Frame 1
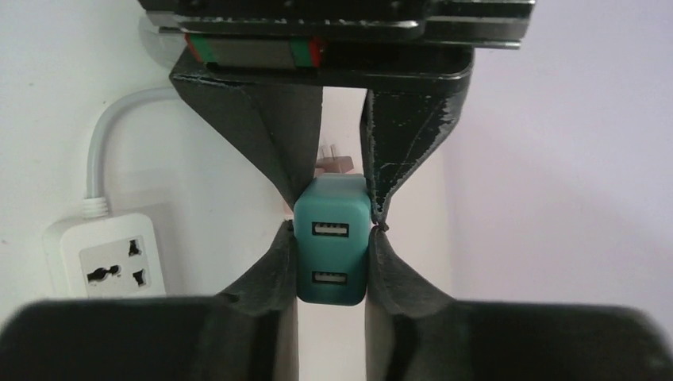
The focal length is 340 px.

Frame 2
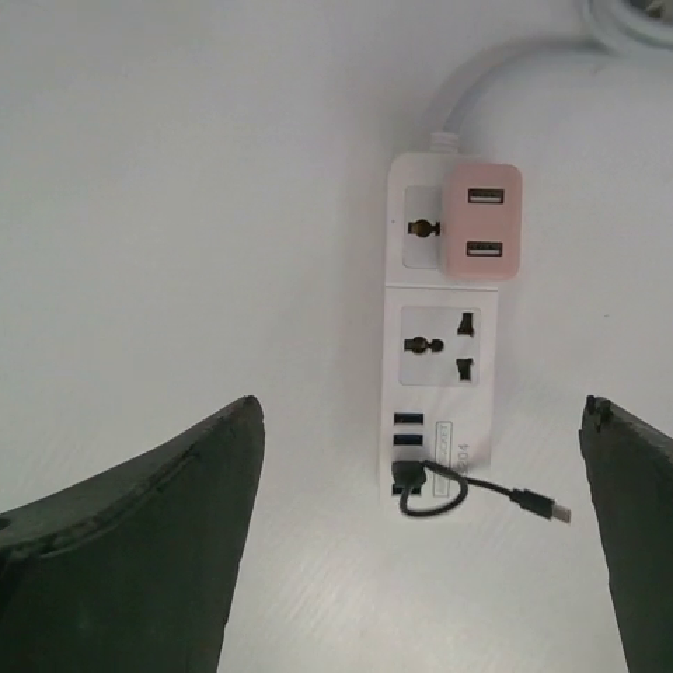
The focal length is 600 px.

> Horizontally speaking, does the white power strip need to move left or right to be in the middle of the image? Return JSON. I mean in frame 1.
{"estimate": "right"}
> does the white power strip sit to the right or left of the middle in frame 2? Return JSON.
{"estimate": "right"}
